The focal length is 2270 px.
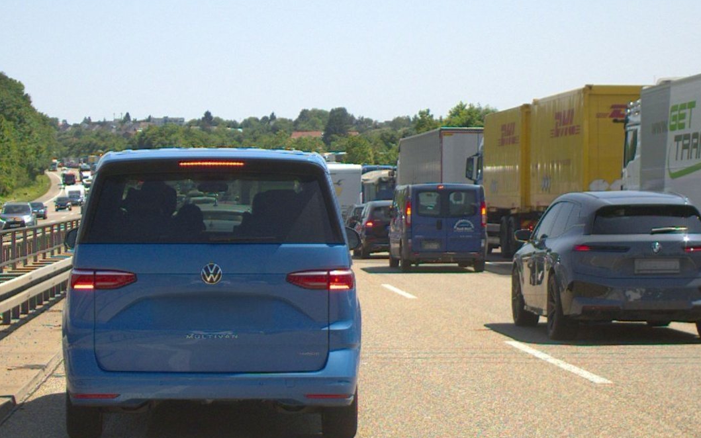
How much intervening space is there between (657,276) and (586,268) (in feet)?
2.68

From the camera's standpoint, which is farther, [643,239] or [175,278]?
[643,239]

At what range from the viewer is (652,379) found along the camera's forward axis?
20.2 metres

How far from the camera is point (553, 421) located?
53.3ft

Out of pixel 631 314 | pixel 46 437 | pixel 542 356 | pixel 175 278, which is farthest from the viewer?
pixel 631 314

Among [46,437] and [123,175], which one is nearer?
[123,175]

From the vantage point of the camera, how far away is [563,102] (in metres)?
54.5

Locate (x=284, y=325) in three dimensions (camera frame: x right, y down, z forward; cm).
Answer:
(-40, 64, 1378)

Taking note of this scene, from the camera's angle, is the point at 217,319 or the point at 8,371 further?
the point at 8,371

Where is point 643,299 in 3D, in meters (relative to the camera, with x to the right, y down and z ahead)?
(3.18, 0.87, 24.79)

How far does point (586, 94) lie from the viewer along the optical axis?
51.1m

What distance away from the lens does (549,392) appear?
18705 millimetres

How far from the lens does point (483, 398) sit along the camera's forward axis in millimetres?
18116

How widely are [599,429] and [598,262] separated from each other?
944 centimetres

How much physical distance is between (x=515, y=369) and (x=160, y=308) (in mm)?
7789

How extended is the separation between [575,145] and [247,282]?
39.7 metres

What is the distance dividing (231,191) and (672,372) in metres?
8.24

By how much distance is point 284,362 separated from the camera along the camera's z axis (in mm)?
13753

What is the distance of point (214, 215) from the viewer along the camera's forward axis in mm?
14302

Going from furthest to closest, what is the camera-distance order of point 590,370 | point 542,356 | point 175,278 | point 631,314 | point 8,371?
1. point 631,314
2. point 542,356
3. point 590,370
4. point 8,371
5. point 175,278

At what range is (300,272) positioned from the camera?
45.2ft

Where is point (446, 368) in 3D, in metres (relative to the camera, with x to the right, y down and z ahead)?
(0.90, 1.39, 21.26)

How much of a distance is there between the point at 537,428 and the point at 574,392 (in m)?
3.03
